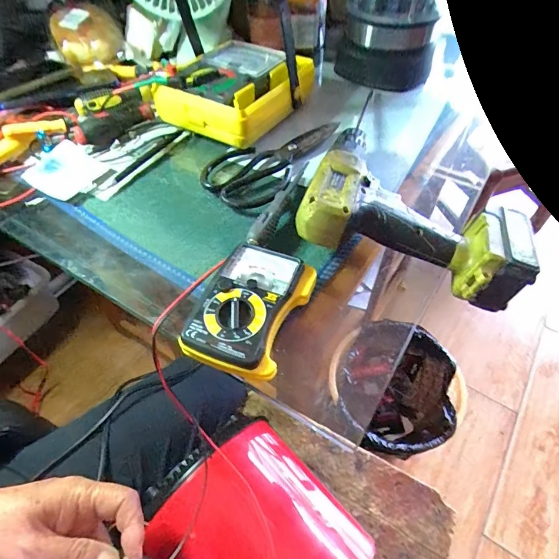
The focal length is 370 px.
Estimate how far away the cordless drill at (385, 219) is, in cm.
36.4
